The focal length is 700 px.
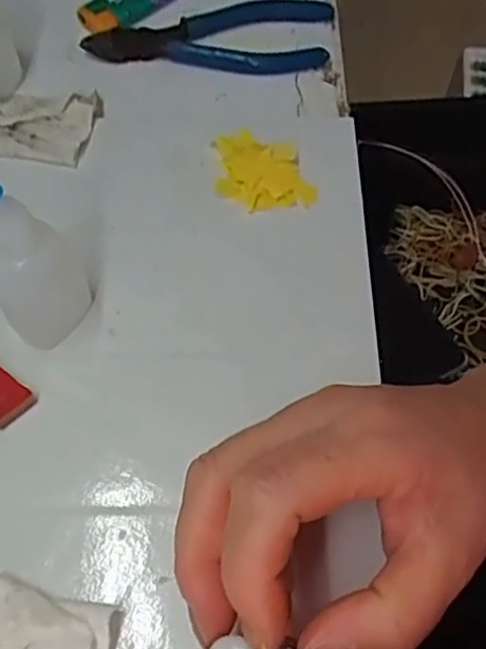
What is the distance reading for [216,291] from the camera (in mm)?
314

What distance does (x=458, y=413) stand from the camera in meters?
0.219

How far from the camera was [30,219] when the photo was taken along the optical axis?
259 mm

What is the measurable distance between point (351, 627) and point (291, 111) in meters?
0.266

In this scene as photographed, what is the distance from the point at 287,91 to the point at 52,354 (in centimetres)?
18.9

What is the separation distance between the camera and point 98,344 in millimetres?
297

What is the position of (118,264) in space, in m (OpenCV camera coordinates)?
(-0.054, -0.025, 0.315)

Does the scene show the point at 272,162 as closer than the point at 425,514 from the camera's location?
No

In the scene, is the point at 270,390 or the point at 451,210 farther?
the point at 451,210

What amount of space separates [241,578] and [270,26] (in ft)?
1.063

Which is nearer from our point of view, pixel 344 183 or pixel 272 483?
pixel 272 483

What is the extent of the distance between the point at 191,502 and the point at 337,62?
0.278 meters

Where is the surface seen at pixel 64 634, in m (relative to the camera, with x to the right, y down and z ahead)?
(-0.060, 0.103, 0.225)

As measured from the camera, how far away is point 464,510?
203 mm

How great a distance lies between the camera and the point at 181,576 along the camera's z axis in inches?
7.62

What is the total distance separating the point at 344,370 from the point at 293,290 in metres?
0.045

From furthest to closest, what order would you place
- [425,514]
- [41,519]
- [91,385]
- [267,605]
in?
[91,385], [41,519], [425,514], [267,605]

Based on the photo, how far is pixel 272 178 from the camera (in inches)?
13.05

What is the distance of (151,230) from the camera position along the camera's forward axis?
0.325 m

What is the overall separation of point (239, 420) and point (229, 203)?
0.103 m

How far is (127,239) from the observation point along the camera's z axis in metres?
0.323

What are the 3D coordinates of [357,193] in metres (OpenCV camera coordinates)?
(0.053, -0.059, 0.331)

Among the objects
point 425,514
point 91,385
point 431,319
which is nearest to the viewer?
point 425,514
